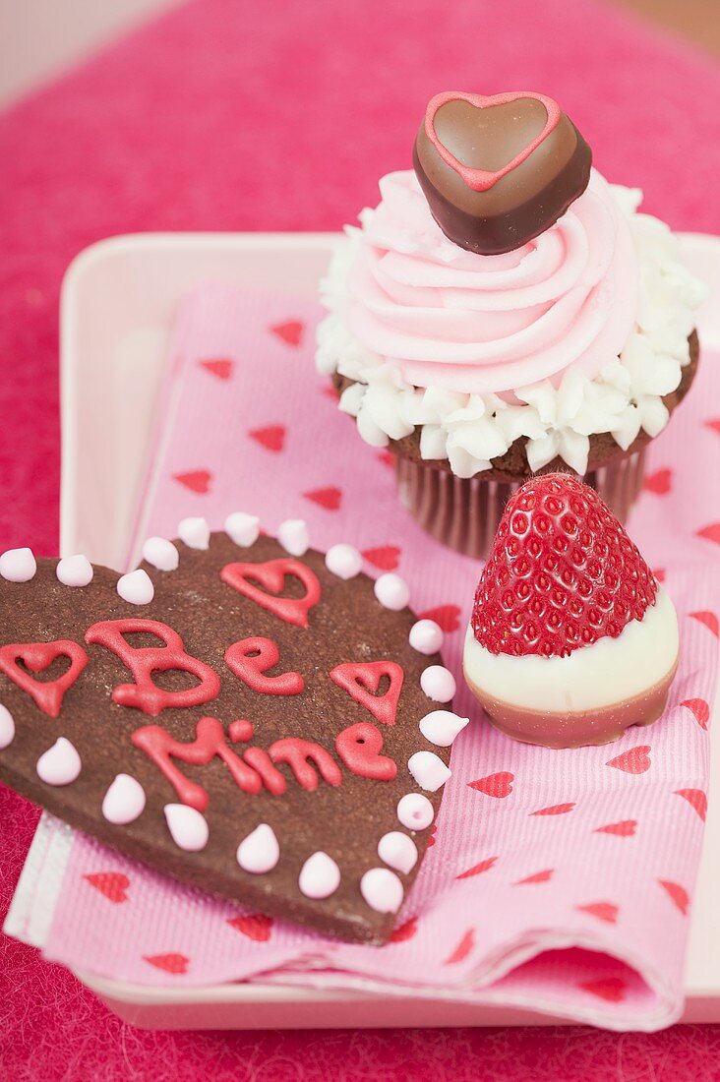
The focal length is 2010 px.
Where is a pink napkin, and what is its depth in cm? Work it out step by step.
Position in the image: (510, 811)
Edge pixels: (212, 285), (591, 1021)
Size in the image = √((591 − 212)² + (1021 − 285)²) = 828 px
Physical size ≈ 15.5 cm
Distance = focal length × physical size / size in the image = 2010 × 15.5 / 828 = 37.6 cm
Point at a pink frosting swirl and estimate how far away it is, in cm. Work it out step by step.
Position in the image: (493, 295)
Edge pixels: (350, 295), (635, 295)
Size in the image = 635 − 350 = 285 px
Physical size ≈ 5.6 cm
Distance = focal length × physical size / size in the image = 2010 × 5.6 / 285 = 39.5 cm
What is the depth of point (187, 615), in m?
0.397
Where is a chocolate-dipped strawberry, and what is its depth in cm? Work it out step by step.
Position in the image: (568, 621)
Edge pixels: (550, 474), (582, 743)
Size in the image = √((582 − 550)² + (743 − 474)²) = 271 px
Physical size ≈ 5.0 cm
Distance = focal length × physical size / size in the image = 2010 × 5.0 / 271 = 37.1 cm
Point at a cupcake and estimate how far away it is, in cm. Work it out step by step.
Position in the image: (506, 316)
Edge pixels: (486, 553), (503, 95)
Size in the image = √((503 − 486)² + (553 − 95)²) = 458 px
Physical size ≈ 9.0 cm
Distance = focal length × physical size / size in the image = 2010 × 9.0 / 458 = 39.5 cm
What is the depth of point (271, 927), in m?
0.360
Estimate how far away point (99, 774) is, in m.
0.363
